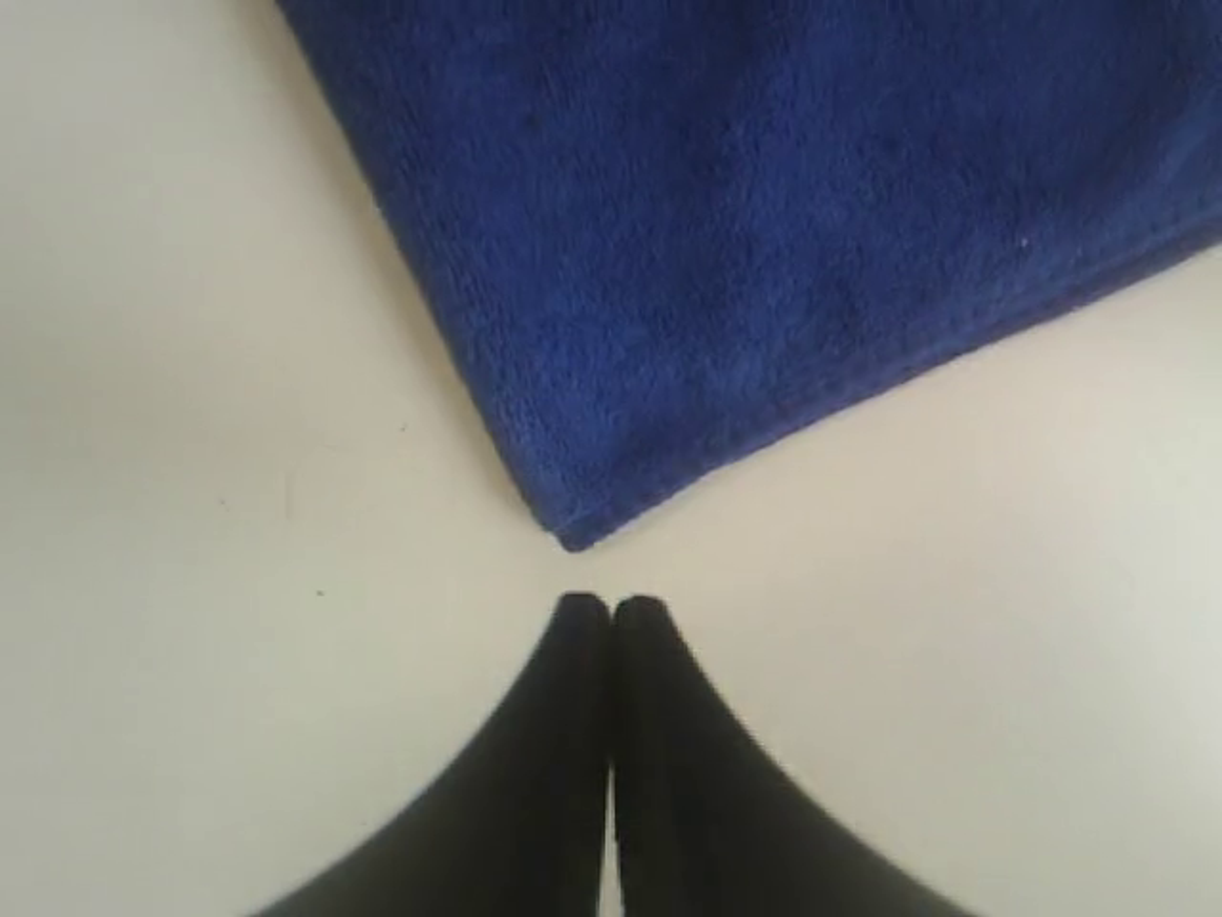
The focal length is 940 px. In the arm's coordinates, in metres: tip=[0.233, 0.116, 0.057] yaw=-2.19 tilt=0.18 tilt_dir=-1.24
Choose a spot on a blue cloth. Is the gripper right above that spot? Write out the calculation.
Blue cloth: at (694, 224)
Going straight down, the gripper lands at: (572, 535)
Gap right in the picture ≈ 0.020 m
Gap up in the picture ≈ 0.055 m
Picture right, in the arm's axes = (cos(yaw), sin(yaw)) = (cos(-2.19), sin(-2.19)) = (-0.580, -0.814)
Picture up, in the arm's axes = (-sin(yaw), cos(yaw)) = (0.814, -0.580)
Move = gap right × picture right + gap up × picture up = 0.020 × (-0.580, -0.814) + 0.055 × (0.814, -0.580) = (0.033, -0.048) m
New position = tip + move = (0.233, 0.116) + (0.033, -0.048) = (0.266, 0.068) m
Distance to move = √(0.033² + (-0.048)²) = 0.058 m
Lined up (within 0.02 m)? 0.058 ≥ 0.02, so no
